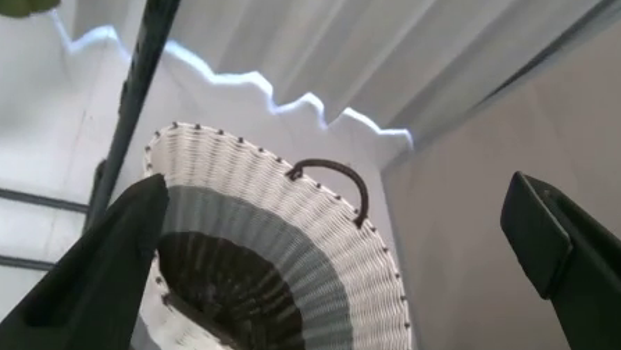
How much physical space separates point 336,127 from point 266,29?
1.408 ft

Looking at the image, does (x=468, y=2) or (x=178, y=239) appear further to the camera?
(x=468, y=2)

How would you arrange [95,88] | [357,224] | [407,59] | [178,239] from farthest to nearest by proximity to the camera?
[407,59] → [95,88] → [178,239] → [357,224]

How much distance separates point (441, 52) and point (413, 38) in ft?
0.365

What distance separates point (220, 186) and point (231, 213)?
7.7 centimetres

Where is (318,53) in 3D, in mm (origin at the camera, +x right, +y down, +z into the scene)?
(24, -354, 1332)

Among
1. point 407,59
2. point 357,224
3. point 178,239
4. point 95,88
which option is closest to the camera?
point 357,224

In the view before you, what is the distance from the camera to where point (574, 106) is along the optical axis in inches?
42.75

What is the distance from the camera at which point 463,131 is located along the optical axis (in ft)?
4.416

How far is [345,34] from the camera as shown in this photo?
1283 mm

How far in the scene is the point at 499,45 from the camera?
1339 millimetres

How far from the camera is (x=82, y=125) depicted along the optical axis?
1.080 m

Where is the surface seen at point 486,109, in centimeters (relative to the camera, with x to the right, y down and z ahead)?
(50.5, -18.8, 130.3)

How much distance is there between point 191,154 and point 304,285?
35.9 centimetres

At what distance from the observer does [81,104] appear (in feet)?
3.629

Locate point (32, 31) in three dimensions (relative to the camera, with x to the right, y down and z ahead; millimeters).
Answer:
(-708, -367, 1143)

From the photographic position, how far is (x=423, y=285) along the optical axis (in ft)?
4.275

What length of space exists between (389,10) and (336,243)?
2.336 feet

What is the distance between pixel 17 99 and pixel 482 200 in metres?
1.186

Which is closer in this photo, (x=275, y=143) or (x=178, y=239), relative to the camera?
(x=178, y=239)

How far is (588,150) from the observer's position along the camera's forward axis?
102.9 centimetres

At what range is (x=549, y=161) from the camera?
1096 mm

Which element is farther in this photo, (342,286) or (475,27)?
(475,27)
